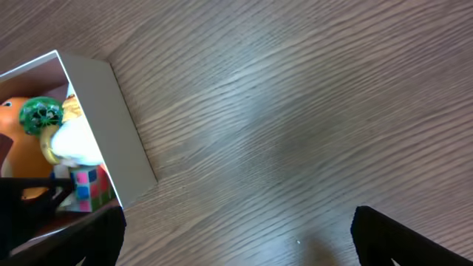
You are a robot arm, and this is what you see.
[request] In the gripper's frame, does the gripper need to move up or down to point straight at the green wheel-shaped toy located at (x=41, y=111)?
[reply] down
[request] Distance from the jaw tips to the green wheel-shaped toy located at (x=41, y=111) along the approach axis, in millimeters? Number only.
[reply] 211
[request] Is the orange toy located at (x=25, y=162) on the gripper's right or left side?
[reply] left
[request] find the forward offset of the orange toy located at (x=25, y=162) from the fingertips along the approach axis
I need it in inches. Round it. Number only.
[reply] 8
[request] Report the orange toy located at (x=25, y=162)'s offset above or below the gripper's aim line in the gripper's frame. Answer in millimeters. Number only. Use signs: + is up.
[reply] -97
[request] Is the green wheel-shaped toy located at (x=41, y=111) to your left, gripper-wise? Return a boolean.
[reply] true
